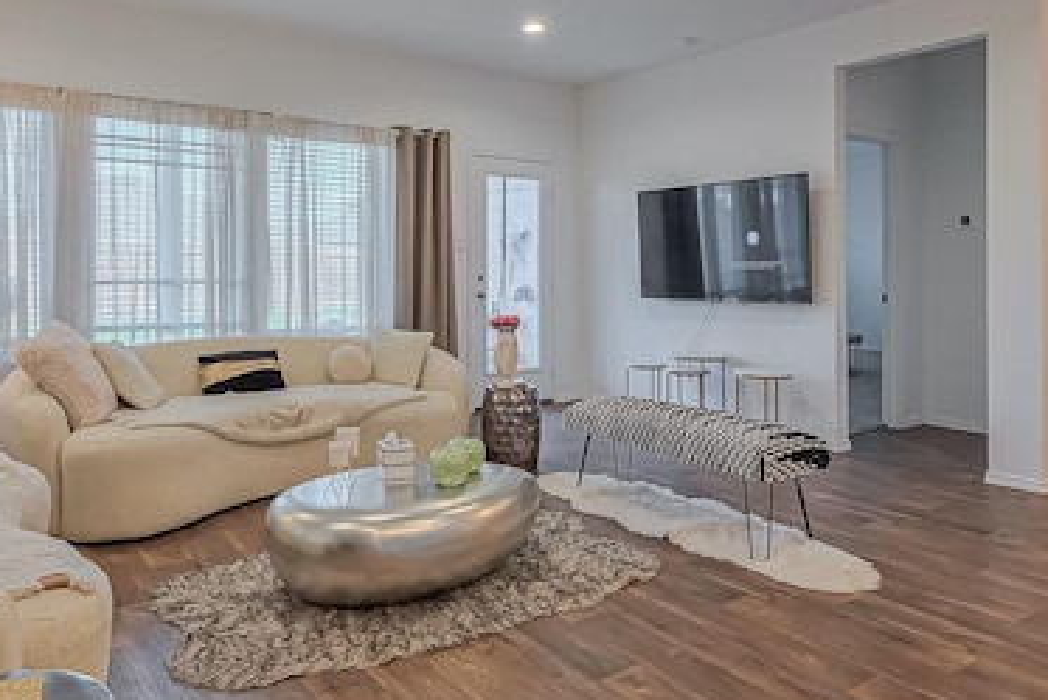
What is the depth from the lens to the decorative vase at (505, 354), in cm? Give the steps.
Edge pixels: (506, 329), (506, 380)
True size across the view ~ 30.6 cm
Apparent size = 380 - 329 = 51 px
Focal length ~ 760 px
Distance = focal length * true size / apparent size = 760 * 30.6 / 51 = 456.0 cm
